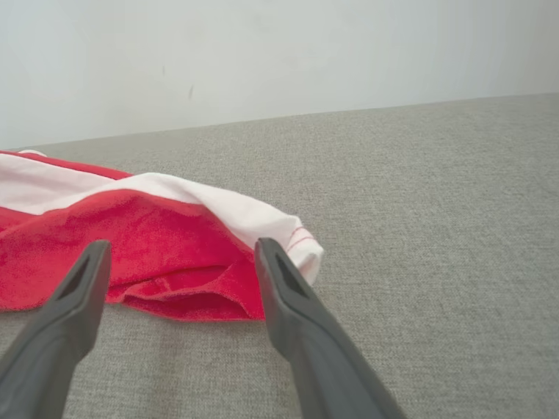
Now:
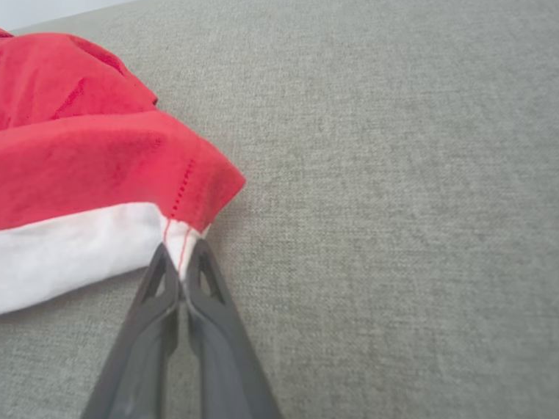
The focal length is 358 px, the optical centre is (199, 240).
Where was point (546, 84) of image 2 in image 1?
[428, 282]
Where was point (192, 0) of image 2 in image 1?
[163, 153]
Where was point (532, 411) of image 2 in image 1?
out of view
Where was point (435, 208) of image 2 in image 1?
hidden
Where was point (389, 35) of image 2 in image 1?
[314, 220]
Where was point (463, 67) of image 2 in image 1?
[368, 259]
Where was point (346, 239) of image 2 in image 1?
out of view
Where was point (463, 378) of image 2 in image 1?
out of view
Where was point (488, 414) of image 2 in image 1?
out of view
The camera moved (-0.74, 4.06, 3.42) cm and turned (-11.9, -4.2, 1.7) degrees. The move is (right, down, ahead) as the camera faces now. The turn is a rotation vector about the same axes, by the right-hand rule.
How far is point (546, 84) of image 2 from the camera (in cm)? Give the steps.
Same point in image 1: (428, 282)
Lens distortion: too large to triangulate
Depth by eye ≈ 12.7 cm
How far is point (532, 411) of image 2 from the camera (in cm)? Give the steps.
Same point in image 1: out of view, so can't triangulate
Depth by eye ≈ 7.6 cm
